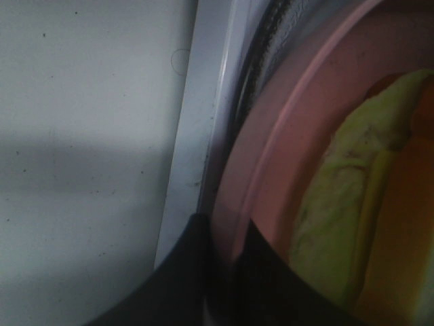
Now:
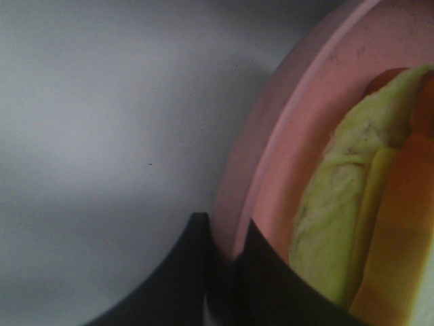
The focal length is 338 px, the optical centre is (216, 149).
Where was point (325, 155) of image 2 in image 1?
moved
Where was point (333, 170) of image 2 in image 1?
moved
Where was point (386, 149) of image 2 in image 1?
moved
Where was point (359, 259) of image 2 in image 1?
moved
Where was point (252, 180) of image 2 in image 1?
moved
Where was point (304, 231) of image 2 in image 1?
moved
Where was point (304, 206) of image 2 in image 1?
moved
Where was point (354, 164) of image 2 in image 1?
moved
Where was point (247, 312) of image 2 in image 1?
on the gripper
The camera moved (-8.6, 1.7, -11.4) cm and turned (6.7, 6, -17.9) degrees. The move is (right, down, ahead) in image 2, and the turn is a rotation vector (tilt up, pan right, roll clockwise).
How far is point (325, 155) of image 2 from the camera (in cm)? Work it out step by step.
Same point in image 1: it moved, so can't triangulate
Depth by eye ≈ 13.0 cm
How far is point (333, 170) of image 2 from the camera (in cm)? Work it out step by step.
Same point in image 1: it moved, so can't triangulate
Depth by eye ≈ 12.9 cm
